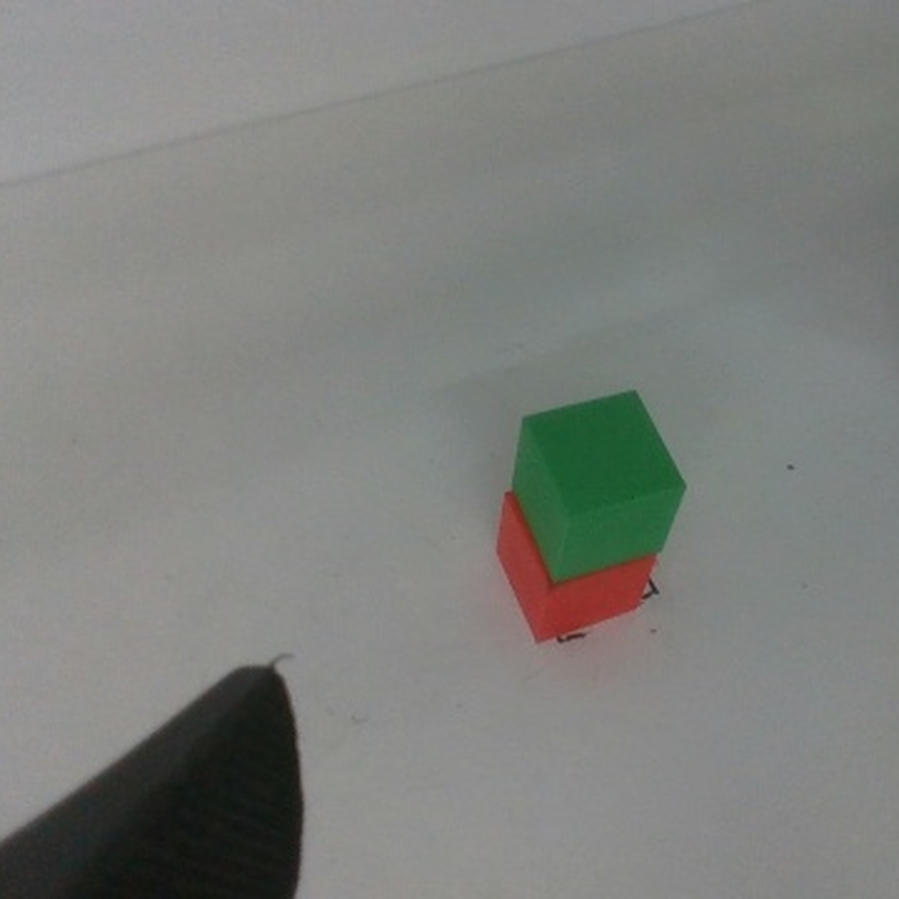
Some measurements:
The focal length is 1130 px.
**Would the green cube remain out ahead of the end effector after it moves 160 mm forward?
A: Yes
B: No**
A: Yes

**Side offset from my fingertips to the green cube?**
5 mm to the left.

